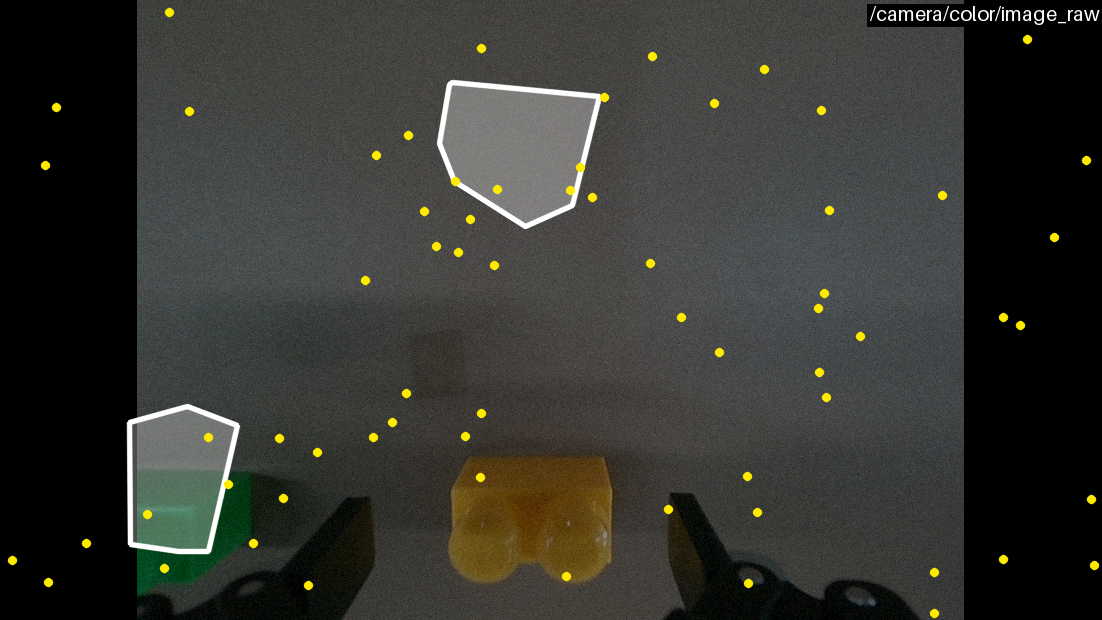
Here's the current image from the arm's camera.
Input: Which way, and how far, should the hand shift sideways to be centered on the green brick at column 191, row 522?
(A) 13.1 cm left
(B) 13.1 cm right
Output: (A) 13.1 cm left
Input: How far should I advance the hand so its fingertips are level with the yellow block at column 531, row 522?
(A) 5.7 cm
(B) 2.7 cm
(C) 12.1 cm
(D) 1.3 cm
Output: (B) 2.7 cm
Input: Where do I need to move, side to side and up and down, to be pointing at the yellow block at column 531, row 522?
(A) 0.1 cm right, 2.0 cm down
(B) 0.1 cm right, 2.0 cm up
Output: (A) 0.1 cm right, 2.0 cm down
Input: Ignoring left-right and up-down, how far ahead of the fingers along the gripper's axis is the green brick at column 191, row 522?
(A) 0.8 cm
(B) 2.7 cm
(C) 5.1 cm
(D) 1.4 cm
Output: (B) 2.7 cm
